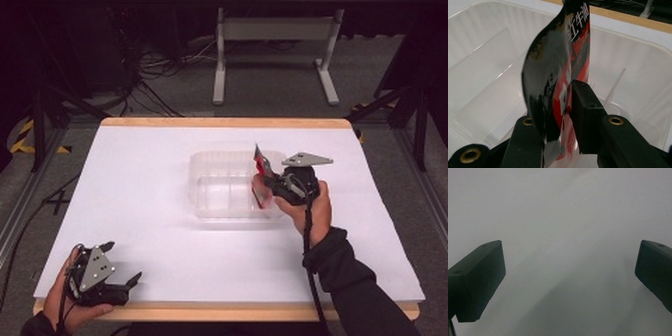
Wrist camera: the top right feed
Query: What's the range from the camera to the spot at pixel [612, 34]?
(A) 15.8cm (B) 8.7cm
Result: A
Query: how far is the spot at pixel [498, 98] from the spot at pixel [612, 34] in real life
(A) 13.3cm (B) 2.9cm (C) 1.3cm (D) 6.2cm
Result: A
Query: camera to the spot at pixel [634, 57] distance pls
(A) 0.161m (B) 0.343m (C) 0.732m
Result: A
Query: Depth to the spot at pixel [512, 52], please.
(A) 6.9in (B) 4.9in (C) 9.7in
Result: C
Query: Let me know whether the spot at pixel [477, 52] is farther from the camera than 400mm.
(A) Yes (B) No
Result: B
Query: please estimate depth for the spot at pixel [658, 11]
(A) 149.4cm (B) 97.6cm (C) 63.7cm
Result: A
